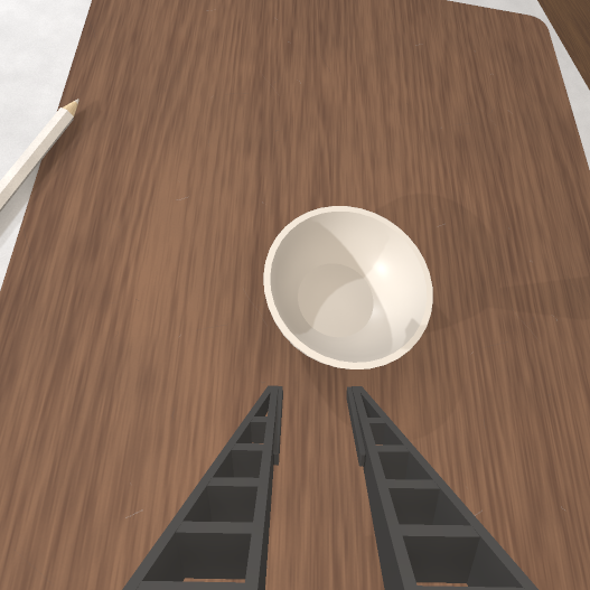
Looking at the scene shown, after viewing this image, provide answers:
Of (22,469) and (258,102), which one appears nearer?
(22,469)

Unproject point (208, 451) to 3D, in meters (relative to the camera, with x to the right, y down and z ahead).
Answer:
(-0.039, 0.071, 0.163)

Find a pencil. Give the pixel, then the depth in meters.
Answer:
(24, 167), 0.187 meters

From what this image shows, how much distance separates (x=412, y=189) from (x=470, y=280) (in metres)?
0.07

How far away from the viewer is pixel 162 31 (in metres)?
0.24

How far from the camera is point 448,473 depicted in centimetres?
17.6

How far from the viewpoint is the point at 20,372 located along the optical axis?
162 millimetres

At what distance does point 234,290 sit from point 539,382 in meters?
0.17

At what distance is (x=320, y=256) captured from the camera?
0.642 ft

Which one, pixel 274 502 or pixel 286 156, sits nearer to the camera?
pixel 274 502

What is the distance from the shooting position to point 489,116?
258mm

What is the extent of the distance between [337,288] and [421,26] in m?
0.23

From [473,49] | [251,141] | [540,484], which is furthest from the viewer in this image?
[473,49]

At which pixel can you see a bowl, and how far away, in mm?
(347, 288), 195 mm

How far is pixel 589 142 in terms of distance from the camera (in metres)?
0.27

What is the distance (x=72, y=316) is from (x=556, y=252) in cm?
27.9

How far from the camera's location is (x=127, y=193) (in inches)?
7.80

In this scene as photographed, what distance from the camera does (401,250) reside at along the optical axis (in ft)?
0.60

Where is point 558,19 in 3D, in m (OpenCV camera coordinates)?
(1.192, -1.248, 1.644)
